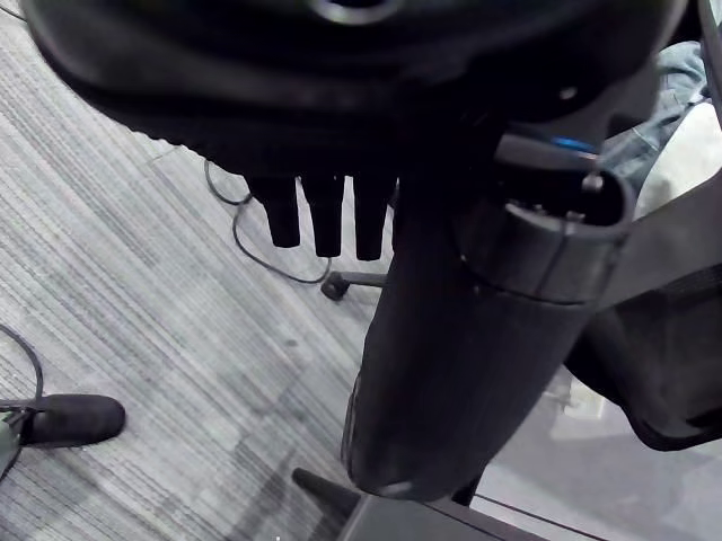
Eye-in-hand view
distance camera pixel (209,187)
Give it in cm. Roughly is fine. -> Roughly 65 cm.
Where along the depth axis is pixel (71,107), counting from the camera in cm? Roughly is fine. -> It's about 54 cm away.
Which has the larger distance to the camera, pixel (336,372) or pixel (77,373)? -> Pixel (336,372).
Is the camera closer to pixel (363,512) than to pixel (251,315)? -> Yes
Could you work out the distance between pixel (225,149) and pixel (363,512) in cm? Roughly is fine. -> They're about 53 cm apart.
